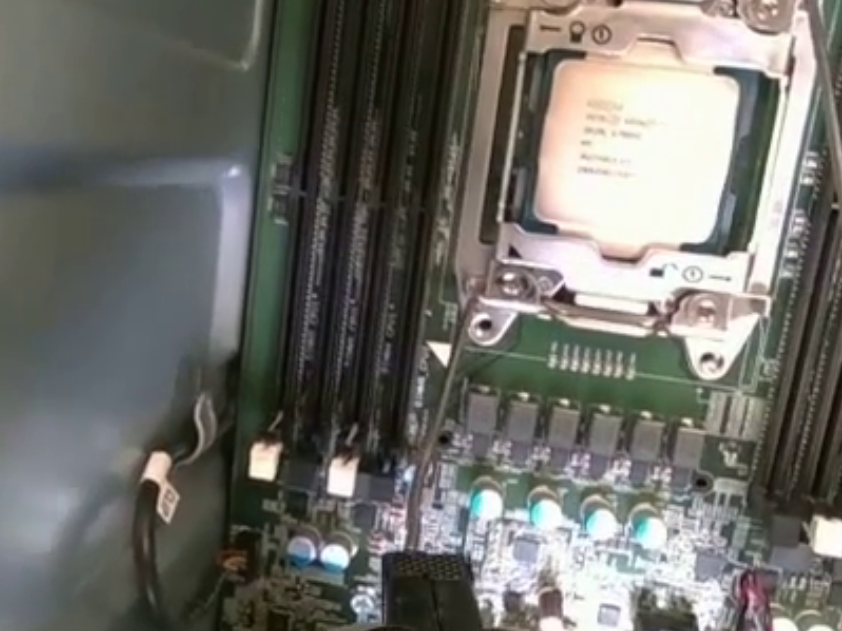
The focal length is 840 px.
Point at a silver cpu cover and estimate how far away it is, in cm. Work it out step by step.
Pixel: (644, 45)
Edges: (475, 117), (801, 164)
Size in the image = √((801 - 475)² + (164 - 117)²) = 329 px
Actual size ≈ 7.6 cm
Distance = focal length · actual size / size in the image = 840 · 7.6 / 329 = 19.4 cm
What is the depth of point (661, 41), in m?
0.19
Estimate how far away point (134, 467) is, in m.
0.18
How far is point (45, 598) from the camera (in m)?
0.15
